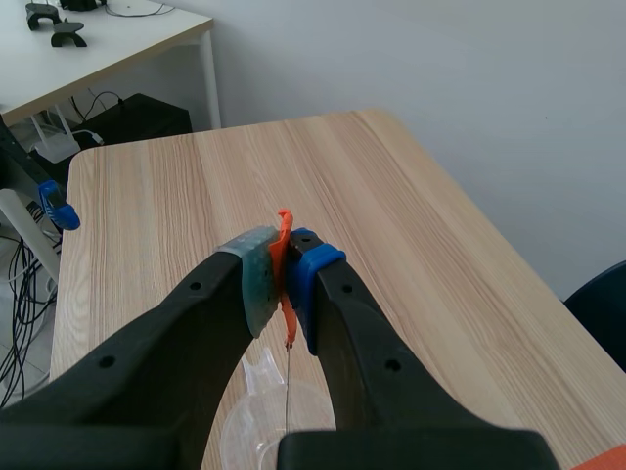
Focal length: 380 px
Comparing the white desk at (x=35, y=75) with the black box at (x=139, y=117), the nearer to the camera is the white desk.
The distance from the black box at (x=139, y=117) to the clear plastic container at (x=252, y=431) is 43.9 inches.
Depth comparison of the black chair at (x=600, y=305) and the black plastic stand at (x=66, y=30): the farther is the black plastic stand.
